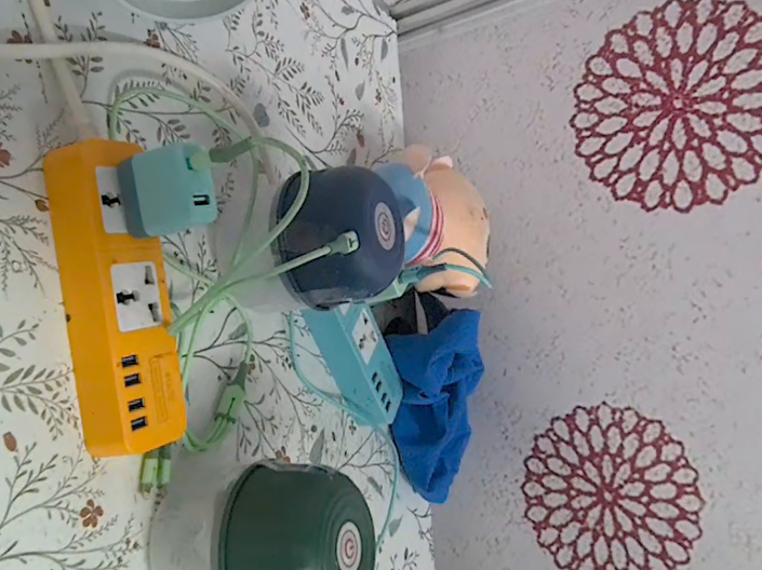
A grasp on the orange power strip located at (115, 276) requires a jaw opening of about 5.2 centimeters.
